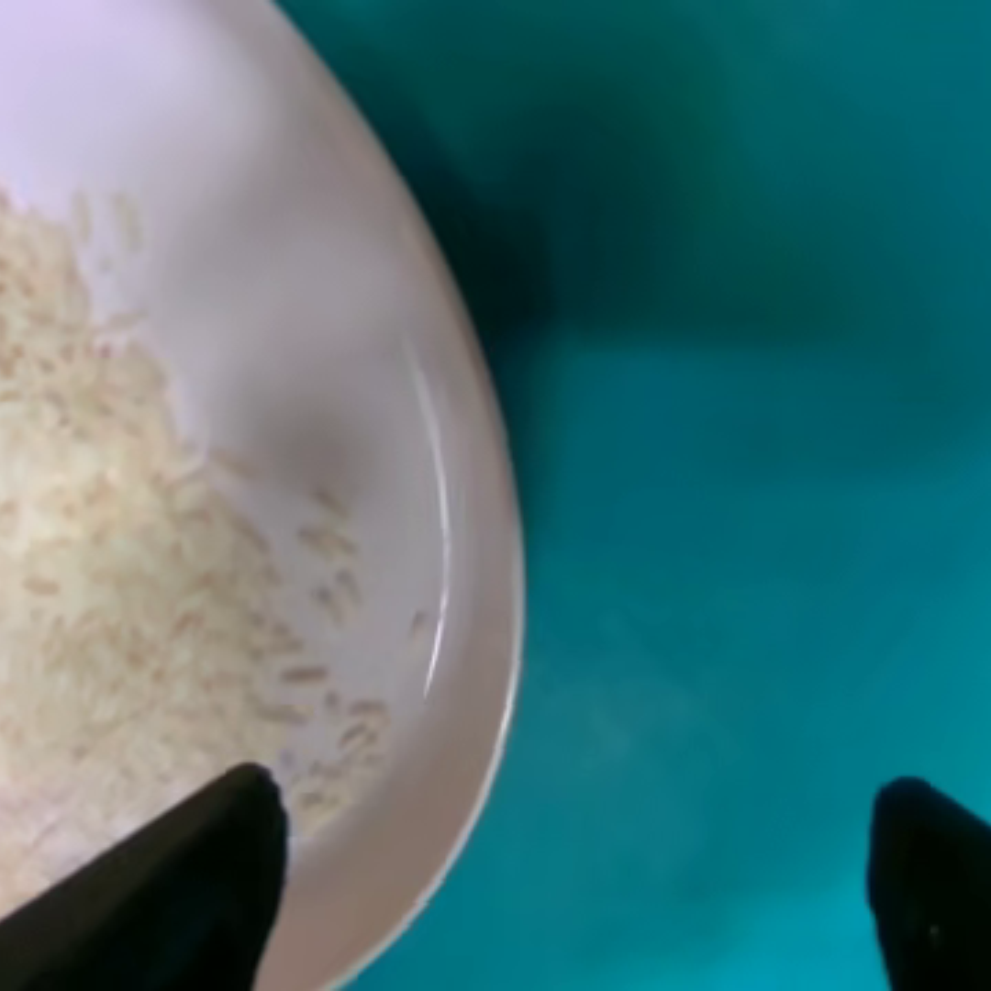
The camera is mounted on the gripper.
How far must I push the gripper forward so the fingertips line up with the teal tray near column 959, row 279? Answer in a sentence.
That'd be 4.7 centimetres.
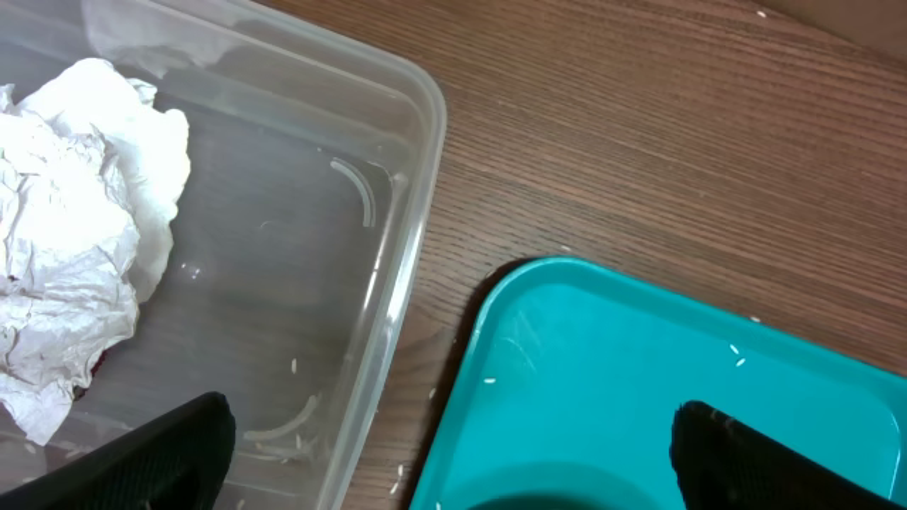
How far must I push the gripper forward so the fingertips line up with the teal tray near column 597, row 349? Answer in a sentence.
That'd be 14.1 centimetres.
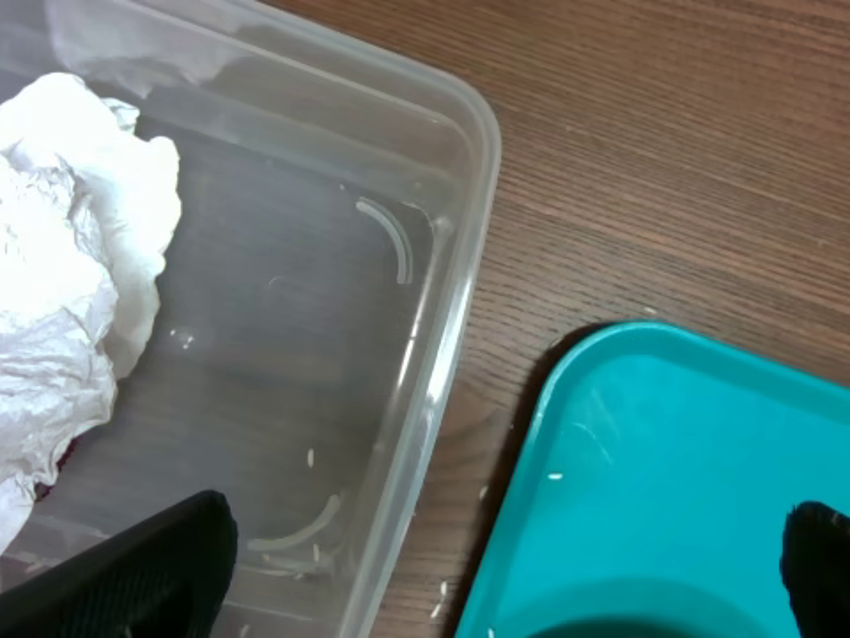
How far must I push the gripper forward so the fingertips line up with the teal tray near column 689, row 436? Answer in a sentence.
That'd be 14.1 centimetres.
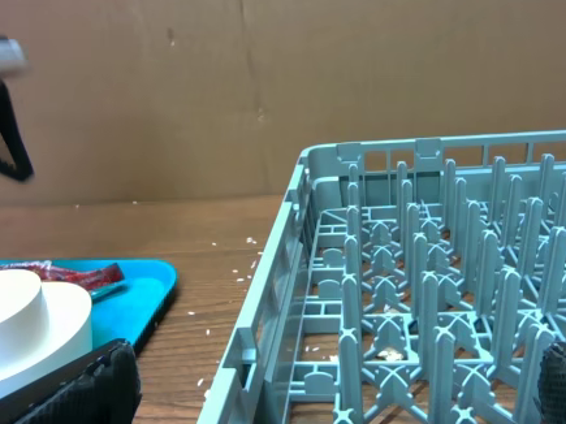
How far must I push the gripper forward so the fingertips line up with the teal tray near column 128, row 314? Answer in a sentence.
That'd be 25.2 centimetres.
